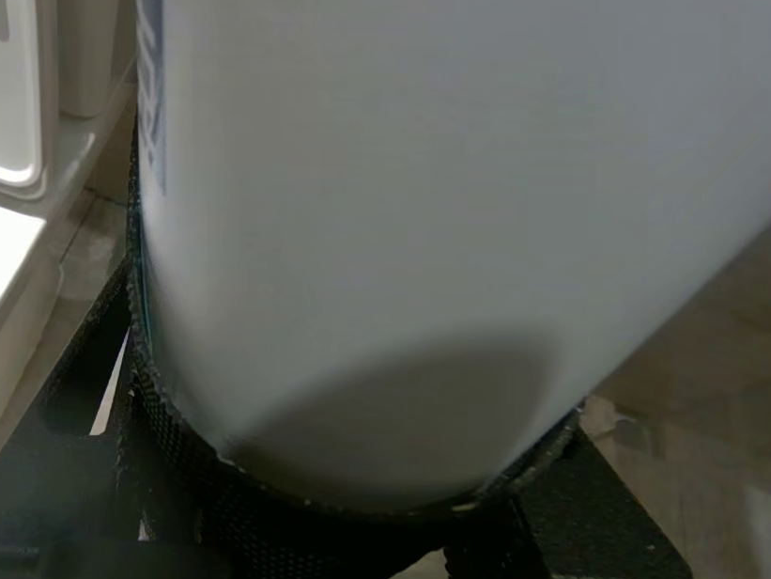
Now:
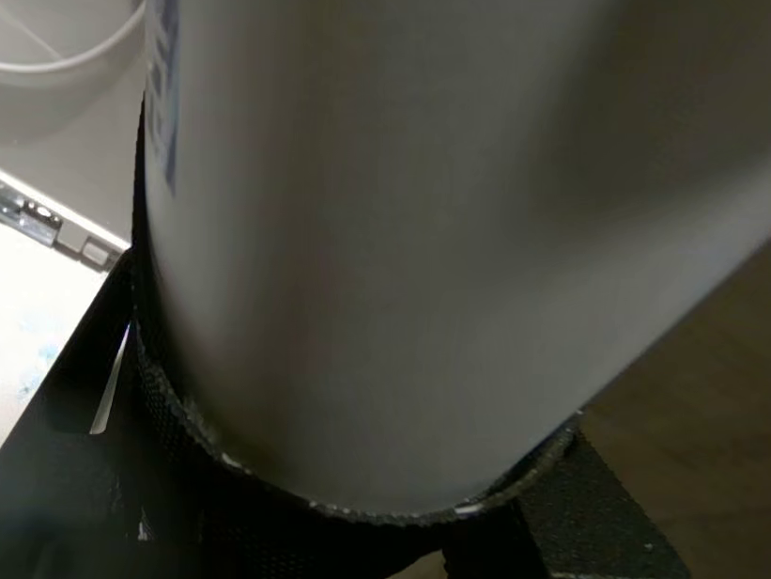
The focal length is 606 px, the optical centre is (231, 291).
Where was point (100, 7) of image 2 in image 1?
out of view
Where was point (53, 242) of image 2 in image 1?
out of view
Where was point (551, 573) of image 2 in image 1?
on the gripper
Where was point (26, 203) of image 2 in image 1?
out of view
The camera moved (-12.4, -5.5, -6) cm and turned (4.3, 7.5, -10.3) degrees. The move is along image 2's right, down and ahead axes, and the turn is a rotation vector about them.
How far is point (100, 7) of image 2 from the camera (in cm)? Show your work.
Match in image 1: out of view, so can't triangulate
Depth ≈ 36.7 cm
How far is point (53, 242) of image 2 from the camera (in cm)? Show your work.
Match in image 1: out of view, so can't triangulate
Depth ≈ 46.7 cm
